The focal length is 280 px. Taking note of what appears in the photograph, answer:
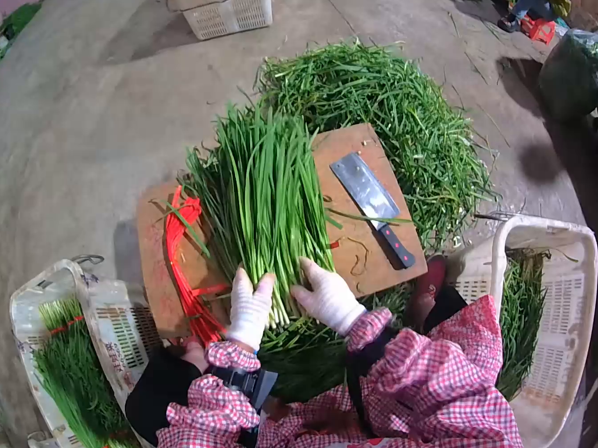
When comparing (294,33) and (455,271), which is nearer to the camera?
(455,271)

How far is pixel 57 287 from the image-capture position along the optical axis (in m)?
0.700

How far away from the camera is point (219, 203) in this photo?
0.536 m

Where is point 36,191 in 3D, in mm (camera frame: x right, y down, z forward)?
(-1202, -121, 820)

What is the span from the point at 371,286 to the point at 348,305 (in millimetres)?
156

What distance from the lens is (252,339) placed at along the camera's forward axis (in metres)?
0.377

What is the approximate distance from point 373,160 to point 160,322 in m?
0.604

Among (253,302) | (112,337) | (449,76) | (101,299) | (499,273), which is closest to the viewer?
(253,302)

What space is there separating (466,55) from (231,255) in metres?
1.432

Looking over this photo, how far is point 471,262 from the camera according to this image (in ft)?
2.010

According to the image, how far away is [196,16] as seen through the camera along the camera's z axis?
3.054ft

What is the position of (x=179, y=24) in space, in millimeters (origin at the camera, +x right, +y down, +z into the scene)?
(-664, -1109, 1125)

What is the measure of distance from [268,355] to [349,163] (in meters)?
0.563

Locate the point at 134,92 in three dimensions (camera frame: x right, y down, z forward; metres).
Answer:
(-0.807, -0.633, 1.056)

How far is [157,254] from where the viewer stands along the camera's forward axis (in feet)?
1.891

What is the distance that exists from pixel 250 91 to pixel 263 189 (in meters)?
0.702

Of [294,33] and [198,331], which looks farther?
[294,33]

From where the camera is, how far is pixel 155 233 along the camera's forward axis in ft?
1.923

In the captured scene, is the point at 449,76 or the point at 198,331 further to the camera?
the point at 449,76

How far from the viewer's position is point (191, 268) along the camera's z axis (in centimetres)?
56.4

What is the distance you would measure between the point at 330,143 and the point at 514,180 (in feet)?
2.772

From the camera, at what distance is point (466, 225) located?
32.87 inches

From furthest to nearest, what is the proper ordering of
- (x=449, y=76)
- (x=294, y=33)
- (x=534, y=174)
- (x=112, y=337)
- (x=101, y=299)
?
1. (x=294, y=33)
2. (x=449, y=76)
3. (x=534, y=174)
4. (x=101, y=299)
5. (x=112, y=337)
